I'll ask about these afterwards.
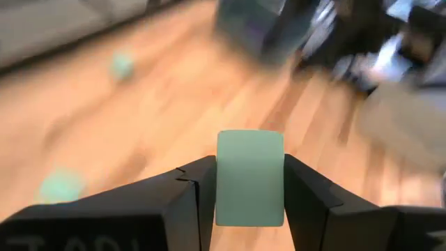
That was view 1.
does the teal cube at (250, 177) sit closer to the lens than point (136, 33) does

Yes.

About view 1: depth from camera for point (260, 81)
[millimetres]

481

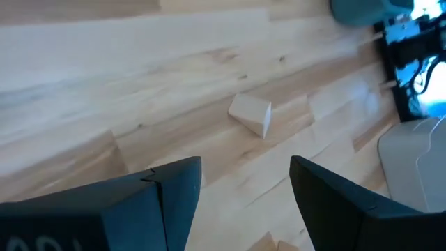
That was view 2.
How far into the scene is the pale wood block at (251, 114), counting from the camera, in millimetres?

246

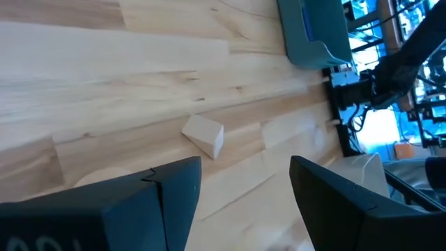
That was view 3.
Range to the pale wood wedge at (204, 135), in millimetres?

256

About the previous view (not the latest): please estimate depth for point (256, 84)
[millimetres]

277

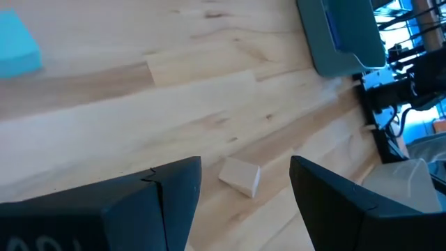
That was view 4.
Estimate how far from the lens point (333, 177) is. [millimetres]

79

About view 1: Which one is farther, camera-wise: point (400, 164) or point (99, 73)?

point (400, 164)

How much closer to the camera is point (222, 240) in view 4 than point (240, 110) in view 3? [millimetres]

82

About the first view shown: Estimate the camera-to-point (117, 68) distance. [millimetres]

379

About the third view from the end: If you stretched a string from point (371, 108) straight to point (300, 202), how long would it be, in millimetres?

428

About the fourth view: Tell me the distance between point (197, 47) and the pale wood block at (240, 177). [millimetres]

160

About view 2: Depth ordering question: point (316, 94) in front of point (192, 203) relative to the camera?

No.

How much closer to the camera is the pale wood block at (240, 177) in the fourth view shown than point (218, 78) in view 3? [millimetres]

52

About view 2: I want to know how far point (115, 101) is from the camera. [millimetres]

188

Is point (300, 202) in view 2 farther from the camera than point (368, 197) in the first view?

No.

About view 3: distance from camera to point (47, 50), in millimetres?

182

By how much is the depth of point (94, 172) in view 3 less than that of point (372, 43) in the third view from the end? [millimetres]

276

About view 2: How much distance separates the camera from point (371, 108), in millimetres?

434

